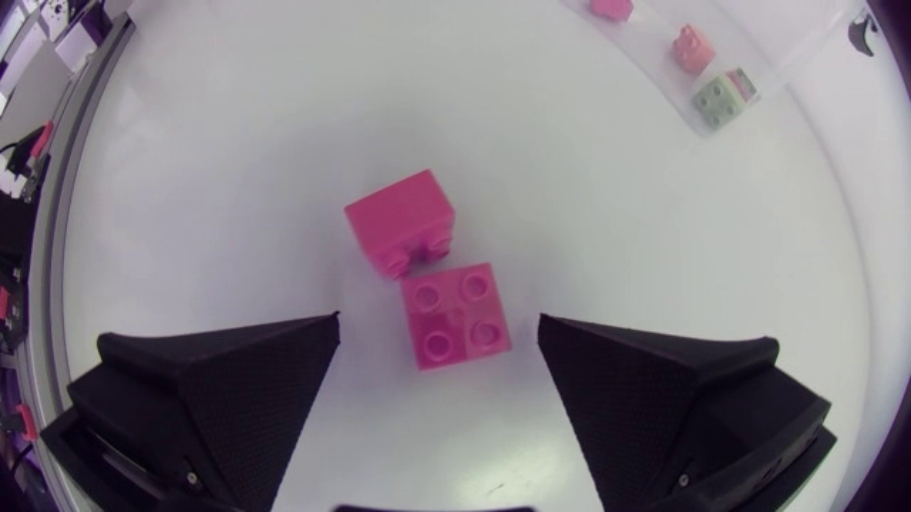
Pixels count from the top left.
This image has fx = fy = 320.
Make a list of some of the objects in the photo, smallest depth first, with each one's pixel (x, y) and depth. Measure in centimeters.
- pink toy brick: [409, 221], 9.9 cm
- pink toy brick: [454, 316], 10.5 cm

